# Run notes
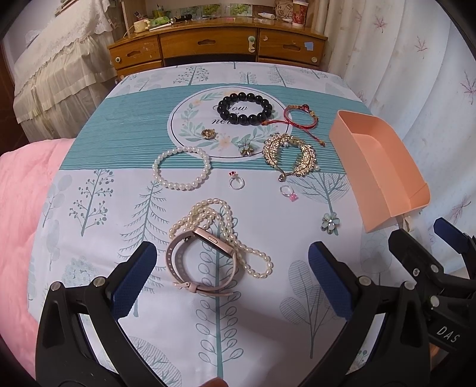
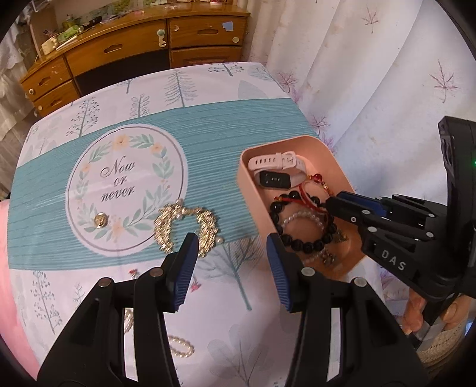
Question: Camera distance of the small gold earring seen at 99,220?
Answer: about 19.2 cm

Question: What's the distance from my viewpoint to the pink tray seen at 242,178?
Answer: about 21.0 cm

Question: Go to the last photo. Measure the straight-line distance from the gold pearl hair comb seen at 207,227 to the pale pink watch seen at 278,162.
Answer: about 10.9 cm

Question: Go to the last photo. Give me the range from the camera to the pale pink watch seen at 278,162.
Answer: about 19.3 cm

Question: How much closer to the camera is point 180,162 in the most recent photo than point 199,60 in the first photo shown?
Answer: 54.3 cm

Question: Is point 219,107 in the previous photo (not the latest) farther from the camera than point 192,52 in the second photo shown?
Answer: no

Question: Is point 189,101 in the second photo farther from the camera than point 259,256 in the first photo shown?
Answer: yes

